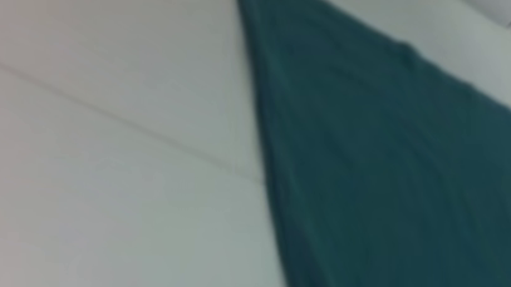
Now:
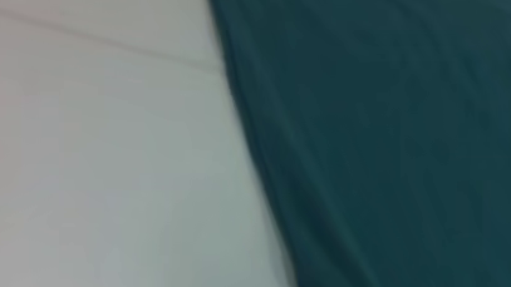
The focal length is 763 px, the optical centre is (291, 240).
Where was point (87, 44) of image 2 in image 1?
[155, 140]
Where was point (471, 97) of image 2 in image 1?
[469, 238]
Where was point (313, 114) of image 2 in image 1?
[335, 231]
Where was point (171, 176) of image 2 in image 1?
[213, 264]
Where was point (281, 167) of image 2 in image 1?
[305, 272]
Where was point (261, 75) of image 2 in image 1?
[295, 190]
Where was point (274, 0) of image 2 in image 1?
[311, 127]
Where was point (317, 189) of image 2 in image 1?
out of view
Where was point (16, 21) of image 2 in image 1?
[100, 111]
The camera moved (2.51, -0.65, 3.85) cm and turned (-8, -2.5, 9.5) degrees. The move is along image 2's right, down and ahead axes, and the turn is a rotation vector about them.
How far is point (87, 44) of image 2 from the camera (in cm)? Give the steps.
In image 1: (155, 140)
Lens distortion: small
With the camera's turn undone = (155, 140) rotated by (8, 2.5, -9.5) degrees = (162, 52)
Shift in x = 162 - 87 = 75 px
Pixels from centre = 162 - 291 = -129 px
Depth = (focal length * move right - pixels from centre * move ahead) / shift = (763 * 2.51 - (-129) * 3.85) / 75 = (1915.13 - (-496.65)) / 75 = 2411.78 / 75 = 32.2 cm
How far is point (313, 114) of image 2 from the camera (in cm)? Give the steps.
In image 1: (335, 231)
Lens distortion: small
With the camera's turn undone = (335, 231) rotated by (8, 2.5, -9.5) degrees = (358, 114)
Shift in x = 358 - 313 = 45 px
Pixels from centre = 358 - 291 = 67 px
Depth = (focal length * move right - pixels from centre * move ahead) / shift = (763 * 2.51 - 67 * 3.85) / 45 = (1915.13 - 257.95) / 45 = 1657.18 / 45 = 36.8 cm
